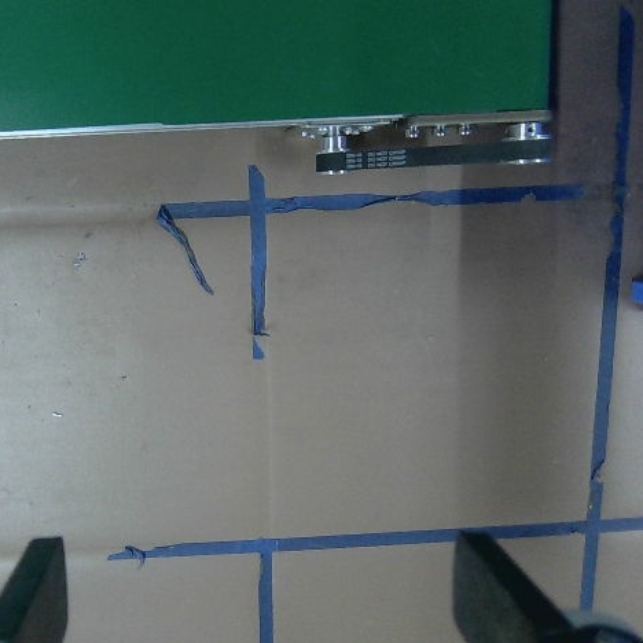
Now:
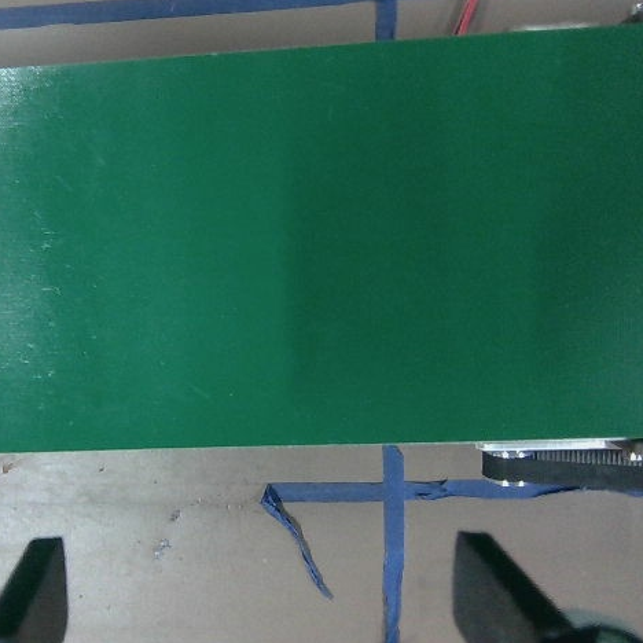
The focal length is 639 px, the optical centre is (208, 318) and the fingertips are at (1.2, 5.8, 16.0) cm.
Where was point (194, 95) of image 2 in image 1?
out of view
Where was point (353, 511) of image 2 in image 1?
[228, 224]
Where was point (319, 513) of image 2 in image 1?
[202, 226]
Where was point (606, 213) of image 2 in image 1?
out of view
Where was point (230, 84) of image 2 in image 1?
out of view
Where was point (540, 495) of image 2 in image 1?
[366, 205]
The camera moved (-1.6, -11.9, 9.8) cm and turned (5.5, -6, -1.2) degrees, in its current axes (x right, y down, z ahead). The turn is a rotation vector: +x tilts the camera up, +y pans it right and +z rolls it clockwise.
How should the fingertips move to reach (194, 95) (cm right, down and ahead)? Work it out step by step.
Same point in image 1: out of view, so can't triangulate
Depth by eye ≈ 24.2 cm
Right of the camera = (x - centre x) × depth / focal length = (194 - 208) × 24.2 / 639 = -0.5 cm
Down from the camera = (y - centre y) × depth / focal length = (95 - 318) × 24.2 / 639 = -8.4 cm
From the fingertips = (right, down, depth) - fingertips = (-0.5, -8.4, 24.2) - (1.2, 5.8, 16.0) = (-1.7, -14.2, 8.2) cm
Between the fingers? no
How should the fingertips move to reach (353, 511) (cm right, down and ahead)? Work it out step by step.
Same point in image 1: (228, 224)
Lens distortion: small
With the camera's turn undone = (228, 224) rotated by (-5.5, 6, 1.2) degrees = (296, 287)
Disparity in y = 287 - 511 = -224 px
Pixels from centre = 287 - 318 = -31 px
Depth = (focal length × move down - pixels from centre × move ahead) / disparity = (639 × (-11.9) - (-31) × 9.8) / (-224) = (-7604.1 - (-303.8)) / (-224) = -7300.3 / (-224) = 32.6 cm
Right of the camera = (x - centre x) × depth / focal length = (353 - 208) × 32.6 / 639 = 7.4 cm
Down from the camera = (y - centre y) × depth / focal length = (511 - 318) × 32.6 / 639 = 9.8 cm
From the fingertips = (right, down, depth) - fingertips = (7.4, 9.8, 32.6) - (1.2, 5.8, 16.0) = (6.2, 4.0, 16.6) cm
Between the fingers? no
